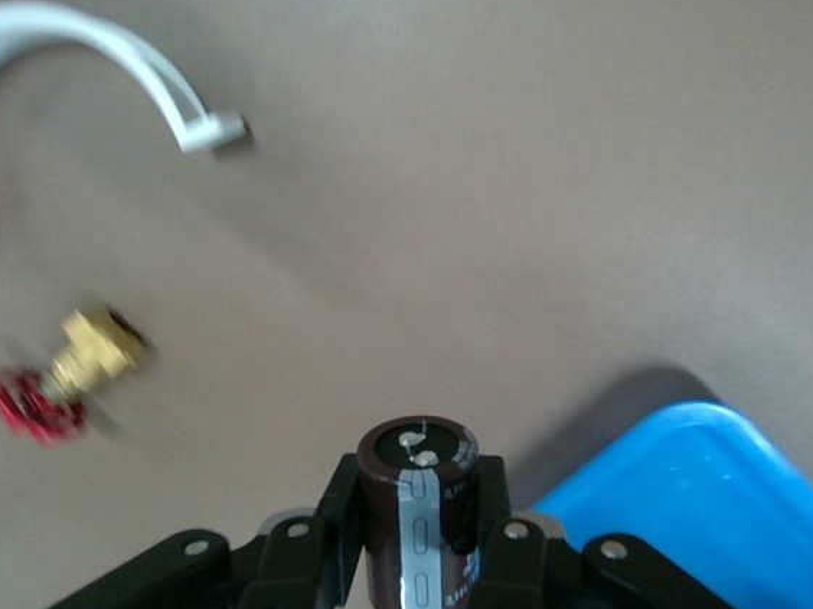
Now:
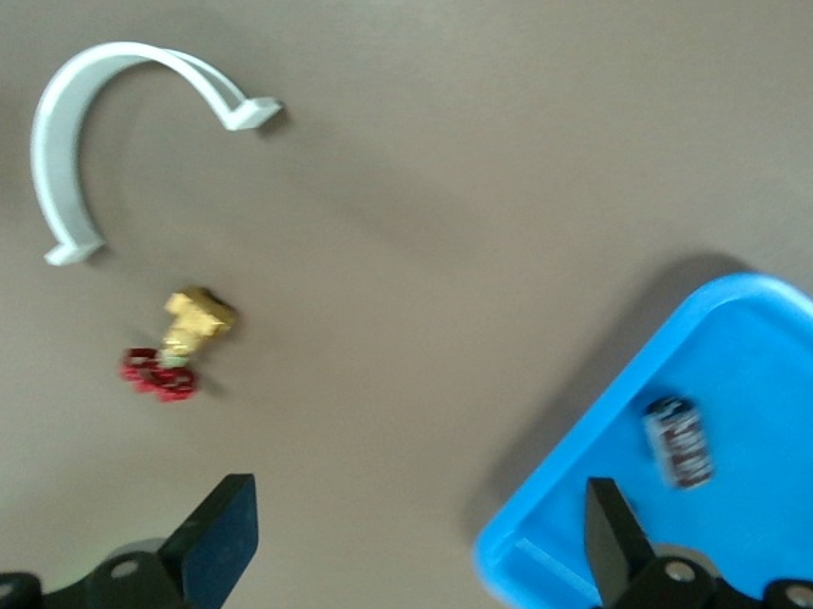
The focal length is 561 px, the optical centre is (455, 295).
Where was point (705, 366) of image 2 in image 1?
[648, 474]
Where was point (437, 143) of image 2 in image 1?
[418, 204]
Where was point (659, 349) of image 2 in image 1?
[614, 461]
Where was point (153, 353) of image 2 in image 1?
[35, 379]
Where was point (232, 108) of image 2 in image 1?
[188, 120]
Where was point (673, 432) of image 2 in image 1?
hidden
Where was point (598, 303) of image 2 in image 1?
[556, 397]
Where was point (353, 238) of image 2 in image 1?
[305, 286]
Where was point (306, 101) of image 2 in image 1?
[276, 127]
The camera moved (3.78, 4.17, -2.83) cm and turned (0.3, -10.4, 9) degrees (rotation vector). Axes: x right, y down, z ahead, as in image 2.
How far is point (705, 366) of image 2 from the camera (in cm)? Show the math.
Match in image 1: (648, 474)
Lens distortion: small
Corrected for the turn = (648, 474) rotated by (-0.3, 10.4, -9) degrees = (800, 450)
Parallax in x = 800 - 705 = 95 px
Pixels from centre = 800 - 455 = 345 px
Depth = (focal length · move right - pixels from centre · move ahead) / parallax = (561 · 3.78 - 345 · (-2.83)) / 95 = (2120.58 - (-976.35)) / 95 = 3096.93 / 95 = 32.6 cm
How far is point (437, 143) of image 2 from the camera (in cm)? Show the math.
Match in image 1: (418, 204)
Lens distortion: small
Corrected for the turn = (418, 204) rotated by (-0.3, 10.4, -9) degrees = (506, 206)
Parallax in x = 506 - 437 = 69 px
Pixels from centre = 506 - 455 = 51 px
Depth = (focal length · move right - pixels from centre · move ahead) / parallax = (561 · 3.78 - 51 · (-2.83)) / 69 = (2120.58 - (-144.33)) / 69 = 2264.91 / 69 = 32.8 cm
